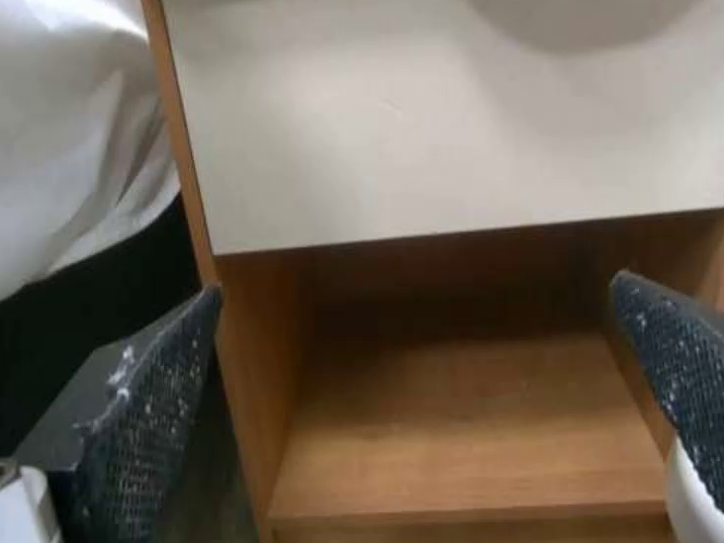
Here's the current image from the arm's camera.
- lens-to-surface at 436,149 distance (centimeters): 33.0
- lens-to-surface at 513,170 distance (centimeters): 33.0
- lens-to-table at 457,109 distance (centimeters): 31.8
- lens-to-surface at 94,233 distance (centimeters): 33.6
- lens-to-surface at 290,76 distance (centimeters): 32.0
